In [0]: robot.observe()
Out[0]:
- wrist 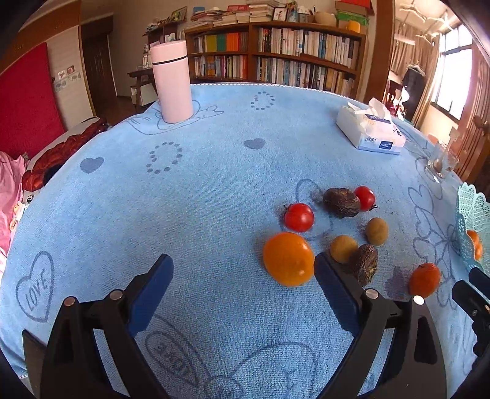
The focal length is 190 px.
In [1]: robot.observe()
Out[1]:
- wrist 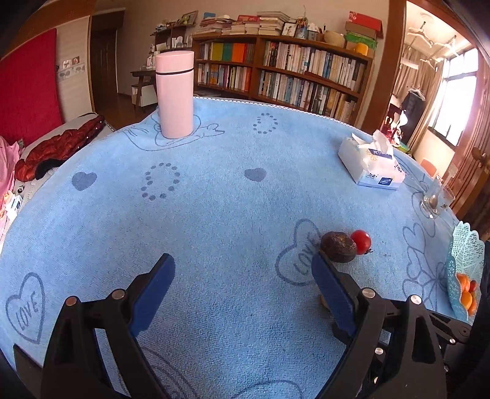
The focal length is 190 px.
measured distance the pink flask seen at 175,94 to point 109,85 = 5.210 m
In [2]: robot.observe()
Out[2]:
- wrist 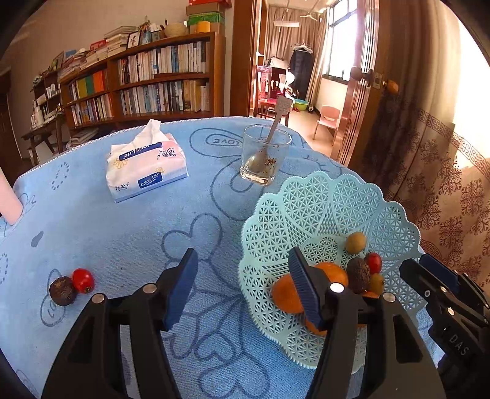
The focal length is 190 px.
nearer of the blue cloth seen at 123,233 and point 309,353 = point 309,353
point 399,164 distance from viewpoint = 0.603 m
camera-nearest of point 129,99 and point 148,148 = point 148,148
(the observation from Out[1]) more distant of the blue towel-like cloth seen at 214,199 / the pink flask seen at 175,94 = the pink flask
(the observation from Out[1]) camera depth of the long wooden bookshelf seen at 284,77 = 1.131 m
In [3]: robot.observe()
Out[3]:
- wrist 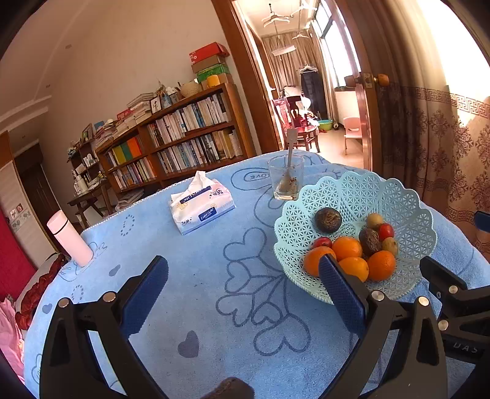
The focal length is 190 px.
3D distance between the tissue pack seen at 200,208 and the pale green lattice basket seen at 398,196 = 0.346 m
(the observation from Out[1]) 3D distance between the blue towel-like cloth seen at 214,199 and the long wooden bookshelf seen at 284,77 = 1.332 m
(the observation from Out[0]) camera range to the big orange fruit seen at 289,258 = 0.125 m
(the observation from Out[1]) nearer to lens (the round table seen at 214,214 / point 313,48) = the round table seen at 214,214
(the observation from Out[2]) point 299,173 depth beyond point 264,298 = 0.165 m
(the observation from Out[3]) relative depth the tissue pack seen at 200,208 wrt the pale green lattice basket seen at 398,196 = 0.157 m
